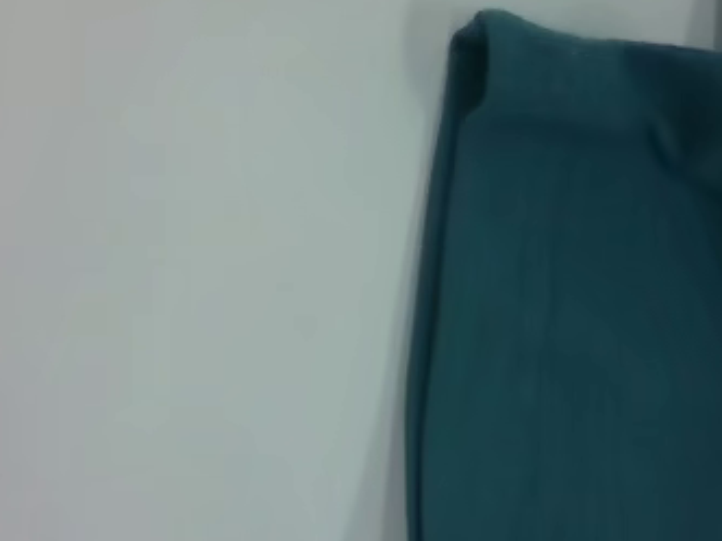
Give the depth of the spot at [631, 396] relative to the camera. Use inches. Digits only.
9.5
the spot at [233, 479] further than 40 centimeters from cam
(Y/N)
N
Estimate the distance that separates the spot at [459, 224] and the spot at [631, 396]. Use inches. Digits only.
1.8
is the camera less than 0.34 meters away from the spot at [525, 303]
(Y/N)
Y
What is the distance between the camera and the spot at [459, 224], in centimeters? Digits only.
23.7
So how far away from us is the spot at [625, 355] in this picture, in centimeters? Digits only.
24.5
